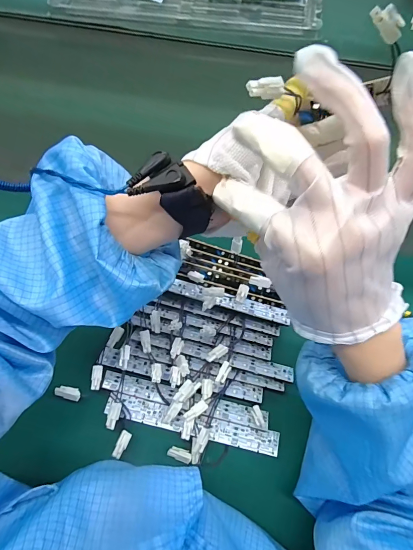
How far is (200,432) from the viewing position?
35.4 cm

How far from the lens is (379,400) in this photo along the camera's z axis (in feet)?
0.68

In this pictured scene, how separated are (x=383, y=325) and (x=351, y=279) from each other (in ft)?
0.17

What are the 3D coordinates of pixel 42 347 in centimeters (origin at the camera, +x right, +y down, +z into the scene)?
(-13.2, 5.8, 27.2)

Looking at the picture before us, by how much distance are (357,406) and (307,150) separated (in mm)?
158

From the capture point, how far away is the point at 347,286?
0.595 ft

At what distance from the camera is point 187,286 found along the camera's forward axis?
41.4 cm

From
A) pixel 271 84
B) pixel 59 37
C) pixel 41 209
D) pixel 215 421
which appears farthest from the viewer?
pixel 59 37

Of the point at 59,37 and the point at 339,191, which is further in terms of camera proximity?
the point at 59,37

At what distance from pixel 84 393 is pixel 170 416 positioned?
3.84 inches

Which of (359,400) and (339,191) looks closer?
(339,191)

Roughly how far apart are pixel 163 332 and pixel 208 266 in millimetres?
103

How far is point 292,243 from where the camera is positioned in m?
0.17

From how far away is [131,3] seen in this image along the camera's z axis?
723 mm

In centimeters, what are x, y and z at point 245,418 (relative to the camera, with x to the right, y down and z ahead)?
(4.3, 15.7, 36.9)

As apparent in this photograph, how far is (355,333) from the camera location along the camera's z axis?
0.671 ft

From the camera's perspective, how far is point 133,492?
0.24 meters

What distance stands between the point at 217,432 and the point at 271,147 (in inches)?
12.21

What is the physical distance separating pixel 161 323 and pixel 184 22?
64.5 cm

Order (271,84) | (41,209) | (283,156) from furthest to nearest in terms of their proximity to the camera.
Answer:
(41,209)
(271,84)
(283,156)

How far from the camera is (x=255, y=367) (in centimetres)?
38.3

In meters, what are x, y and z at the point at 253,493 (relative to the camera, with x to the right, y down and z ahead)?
(0.050, 0.235, 0.361)

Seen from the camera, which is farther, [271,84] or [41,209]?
[41,209]
